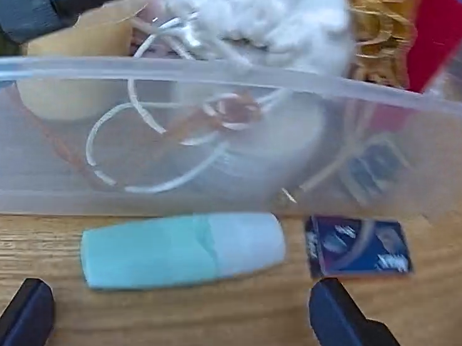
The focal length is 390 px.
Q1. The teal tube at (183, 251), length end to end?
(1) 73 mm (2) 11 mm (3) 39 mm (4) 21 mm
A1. (1)

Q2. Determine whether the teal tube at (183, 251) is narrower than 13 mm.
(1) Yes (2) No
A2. (2)

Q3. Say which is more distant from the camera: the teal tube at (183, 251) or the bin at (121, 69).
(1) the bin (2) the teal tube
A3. (2)

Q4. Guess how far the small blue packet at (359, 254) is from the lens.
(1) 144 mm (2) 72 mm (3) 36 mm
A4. (1)

